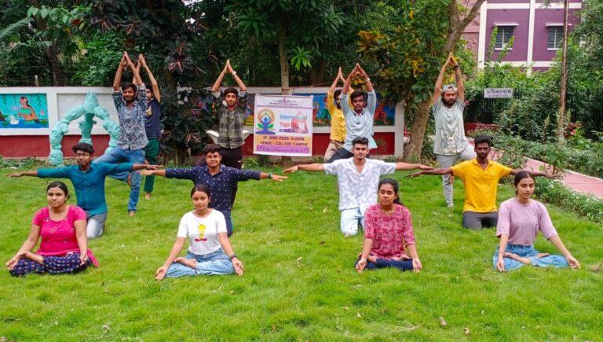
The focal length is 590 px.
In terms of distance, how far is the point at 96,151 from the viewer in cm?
1294

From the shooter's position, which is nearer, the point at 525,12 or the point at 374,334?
the point at 374,334

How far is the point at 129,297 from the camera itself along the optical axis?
5.26m

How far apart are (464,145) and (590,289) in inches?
146

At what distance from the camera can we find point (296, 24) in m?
11.9

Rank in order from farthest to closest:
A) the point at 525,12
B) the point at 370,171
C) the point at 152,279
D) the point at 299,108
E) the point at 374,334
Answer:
the point at 525,12
the point at 299,108
the point at 370,171
the point at 152,279
the point at 374,334

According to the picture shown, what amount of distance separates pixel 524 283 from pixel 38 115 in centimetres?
1090

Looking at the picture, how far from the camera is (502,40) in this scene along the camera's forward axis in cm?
3244

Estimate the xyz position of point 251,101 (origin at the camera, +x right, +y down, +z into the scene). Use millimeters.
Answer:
(-1106, -1549, 13008)

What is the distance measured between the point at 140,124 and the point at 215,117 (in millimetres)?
3751

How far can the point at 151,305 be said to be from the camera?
509 cm

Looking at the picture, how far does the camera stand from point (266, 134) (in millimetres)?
12453

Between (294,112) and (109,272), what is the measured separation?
704 centimetres

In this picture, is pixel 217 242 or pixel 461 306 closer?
pixel 461 306

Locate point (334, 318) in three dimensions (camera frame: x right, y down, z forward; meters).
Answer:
(0.27, 1.21, 4.83)

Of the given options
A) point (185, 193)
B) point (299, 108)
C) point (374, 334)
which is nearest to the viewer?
point (374, 334)

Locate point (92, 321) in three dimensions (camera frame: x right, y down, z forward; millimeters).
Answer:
(-1708, 1231, 4789)

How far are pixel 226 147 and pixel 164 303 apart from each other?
3882mm

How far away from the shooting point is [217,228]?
235 inches

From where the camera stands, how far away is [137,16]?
1149 cm

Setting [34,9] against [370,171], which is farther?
[34,9]

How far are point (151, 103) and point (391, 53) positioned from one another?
541 centimetres

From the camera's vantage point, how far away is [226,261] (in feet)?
19.5
